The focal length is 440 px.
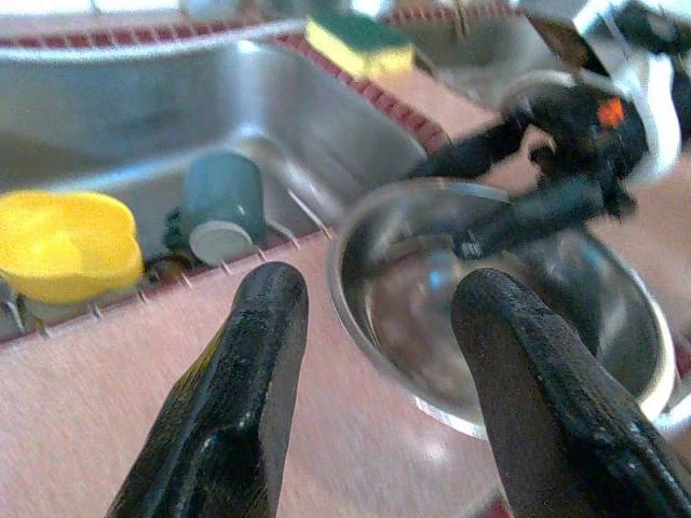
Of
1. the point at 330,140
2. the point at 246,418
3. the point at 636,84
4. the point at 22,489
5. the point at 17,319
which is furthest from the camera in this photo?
the point at 330,140

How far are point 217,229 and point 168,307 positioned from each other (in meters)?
0.201

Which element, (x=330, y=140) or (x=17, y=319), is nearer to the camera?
(x=17, y=319)

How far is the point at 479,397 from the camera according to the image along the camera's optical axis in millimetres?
94

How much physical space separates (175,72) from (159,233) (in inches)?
6.68

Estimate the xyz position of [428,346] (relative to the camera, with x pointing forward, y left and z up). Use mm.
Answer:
(197, -37, -40)

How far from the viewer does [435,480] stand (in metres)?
0.157

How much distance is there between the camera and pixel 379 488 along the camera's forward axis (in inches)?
6.03

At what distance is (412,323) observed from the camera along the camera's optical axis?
0.672 ft

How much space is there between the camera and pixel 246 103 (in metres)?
0.505

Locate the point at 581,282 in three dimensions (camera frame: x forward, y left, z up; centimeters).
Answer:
(21.2, -11.5, -1.1)

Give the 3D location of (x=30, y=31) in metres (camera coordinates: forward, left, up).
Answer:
(0.398, 0.292, 0.211)

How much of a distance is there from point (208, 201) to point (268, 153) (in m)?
0.160

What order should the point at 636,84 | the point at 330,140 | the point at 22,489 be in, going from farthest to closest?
the point at 330,140 > the point at 636,84 > the point at 22,489

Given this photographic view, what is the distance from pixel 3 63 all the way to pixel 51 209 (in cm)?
13.0

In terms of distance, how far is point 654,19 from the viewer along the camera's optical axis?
0.173m

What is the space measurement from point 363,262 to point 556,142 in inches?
4.68

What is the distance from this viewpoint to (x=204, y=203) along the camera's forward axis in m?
0.397

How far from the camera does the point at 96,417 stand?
0.159 m

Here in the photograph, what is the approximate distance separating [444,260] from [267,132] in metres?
0.370

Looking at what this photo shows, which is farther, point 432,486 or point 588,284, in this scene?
point 588,284

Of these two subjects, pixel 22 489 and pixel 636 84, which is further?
pixel 636 84

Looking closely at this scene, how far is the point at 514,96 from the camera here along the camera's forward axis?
24.4 centimetres
